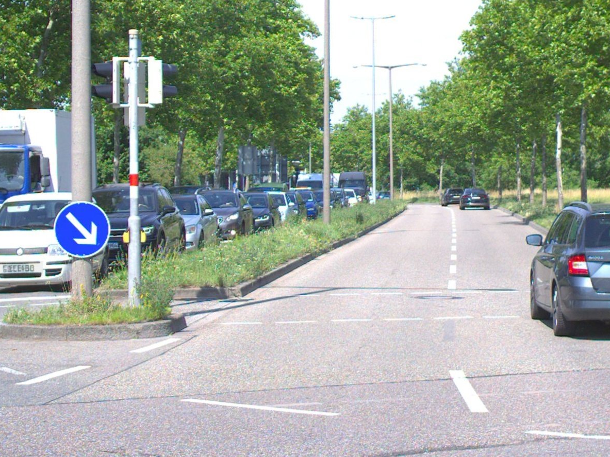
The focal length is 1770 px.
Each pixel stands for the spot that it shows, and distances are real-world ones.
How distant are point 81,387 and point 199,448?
3610 millimetres

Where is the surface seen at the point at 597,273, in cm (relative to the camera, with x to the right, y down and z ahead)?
(300, 46, 1808)

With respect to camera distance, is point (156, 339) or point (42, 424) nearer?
point (42, 424)

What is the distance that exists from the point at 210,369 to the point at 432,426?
4.29m

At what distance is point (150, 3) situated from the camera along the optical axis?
53424mm

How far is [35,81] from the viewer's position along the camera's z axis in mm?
50275

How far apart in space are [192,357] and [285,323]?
4.23m

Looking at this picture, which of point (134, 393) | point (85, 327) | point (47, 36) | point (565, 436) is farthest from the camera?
point (47, 36)

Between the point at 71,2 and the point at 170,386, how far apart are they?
39.8m

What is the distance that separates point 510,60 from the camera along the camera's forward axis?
68.3m

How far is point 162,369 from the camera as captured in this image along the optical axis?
1566cm

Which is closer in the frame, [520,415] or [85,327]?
[520,415]

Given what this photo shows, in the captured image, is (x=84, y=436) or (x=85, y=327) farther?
(x=85, y=327)

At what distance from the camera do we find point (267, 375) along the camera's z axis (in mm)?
15168

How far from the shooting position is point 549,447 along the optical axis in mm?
10730

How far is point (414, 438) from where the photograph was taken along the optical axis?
1122 centimetres

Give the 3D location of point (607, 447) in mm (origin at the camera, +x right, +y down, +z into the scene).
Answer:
(1836, 1327, 10720)

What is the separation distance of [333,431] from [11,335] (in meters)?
7.71

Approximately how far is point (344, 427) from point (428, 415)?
0.91 m

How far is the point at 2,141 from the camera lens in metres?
38.1

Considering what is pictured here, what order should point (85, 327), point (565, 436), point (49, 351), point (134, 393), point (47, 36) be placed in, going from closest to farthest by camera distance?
point (565, 436), point (134, 393), point (49, 351), point (85, 327), point (47, 36)

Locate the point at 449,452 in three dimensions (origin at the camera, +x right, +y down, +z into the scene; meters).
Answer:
(0.87, 1.34, 10.64)

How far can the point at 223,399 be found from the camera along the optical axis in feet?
44.3
